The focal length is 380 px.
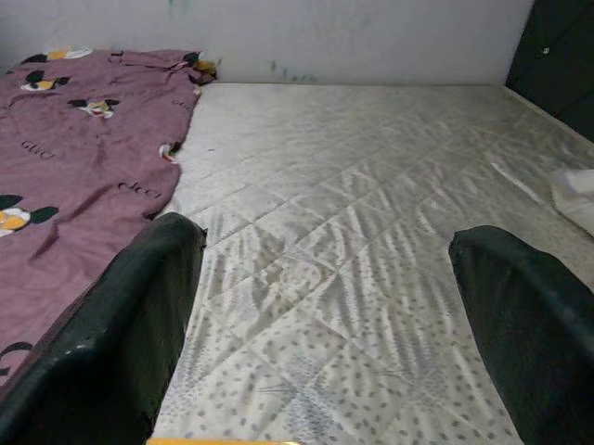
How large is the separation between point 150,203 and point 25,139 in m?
0.426

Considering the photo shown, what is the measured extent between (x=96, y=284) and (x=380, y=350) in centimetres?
48.5

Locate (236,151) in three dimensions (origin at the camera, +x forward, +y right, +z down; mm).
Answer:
(914, -156, -166)

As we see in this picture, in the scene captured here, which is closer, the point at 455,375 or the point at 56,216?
the point at 455,375

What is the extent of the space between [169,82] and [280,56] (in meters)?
0.388

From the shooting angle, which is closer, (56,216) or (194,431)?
(194,431)

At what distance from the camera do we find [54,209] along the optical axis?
682 mm

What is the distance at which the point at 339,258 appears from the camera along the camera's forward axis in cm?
63.6

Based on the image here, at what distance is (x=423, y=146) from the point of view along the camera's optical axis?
97.3cm

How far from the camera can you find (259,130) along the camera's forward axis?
1011 mm

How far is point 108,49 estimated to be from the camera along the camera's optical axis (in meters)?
1.229

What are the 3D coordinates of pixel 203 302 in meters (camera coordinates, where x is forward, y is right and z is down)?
(0.551, -0.142, 0.123)

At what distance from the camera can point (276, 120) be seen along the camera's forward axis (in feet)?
3.493

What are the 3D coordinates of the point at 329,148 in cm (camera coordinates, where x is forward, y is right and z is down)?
(94.2, 7.5, -17.8)

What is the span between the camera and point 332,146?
95.6 cm

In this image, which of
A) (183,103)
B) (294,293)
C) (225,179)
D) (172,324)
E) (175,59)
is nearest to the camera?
(172,324)

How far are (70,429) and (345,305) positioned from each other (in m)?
0.523

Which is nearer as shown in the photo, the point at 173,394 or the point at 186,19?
the point at 173,394

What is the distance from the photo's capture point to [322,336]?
0.513 metres

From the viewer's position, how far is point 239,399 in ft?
1.449

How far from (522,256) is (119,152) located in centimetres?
91.1

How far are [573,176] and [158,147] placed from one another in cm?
87.7

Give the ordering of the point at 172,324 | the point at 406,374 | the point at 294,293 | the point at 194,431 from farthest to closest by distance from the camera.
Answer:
the point at 294,293 → the point at 406,374 → the point at 194,431 → the point at 172,324
